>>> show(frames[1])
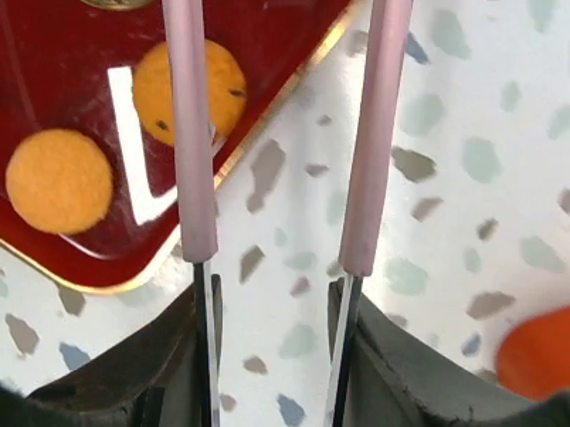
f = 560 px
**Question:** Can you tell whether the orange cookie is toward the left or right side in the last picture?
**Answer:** Left

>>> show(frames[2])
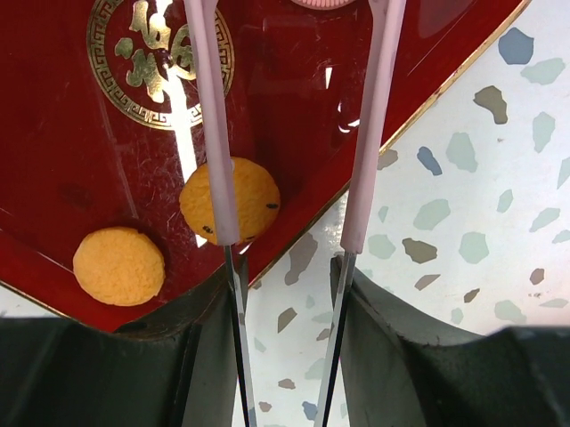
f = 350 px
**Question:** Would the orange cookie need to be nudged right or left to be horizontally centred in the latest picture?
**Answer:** Right

